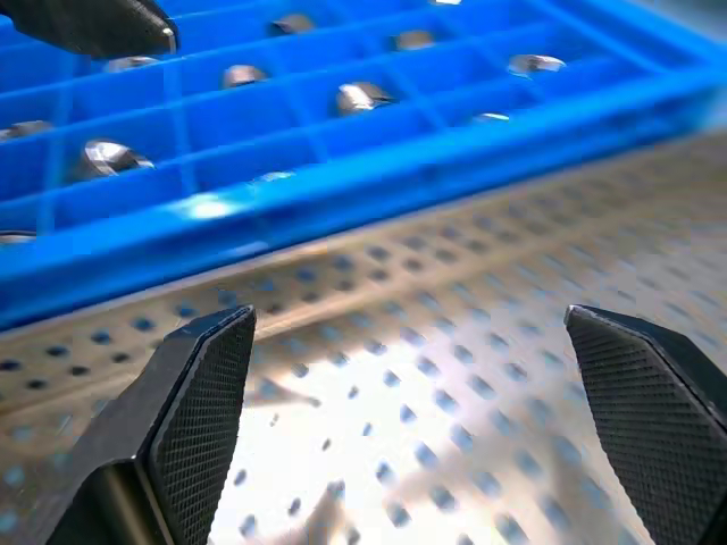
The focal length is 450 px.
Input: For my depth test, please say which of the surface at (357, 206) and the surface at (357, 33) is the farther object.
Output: surface at (357, 33)
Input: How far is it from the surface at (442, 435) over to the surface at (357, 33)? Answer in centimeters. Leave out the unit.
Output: 24.2
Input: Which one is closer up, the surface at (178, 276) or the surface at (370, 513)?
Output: surface at (370, 513)
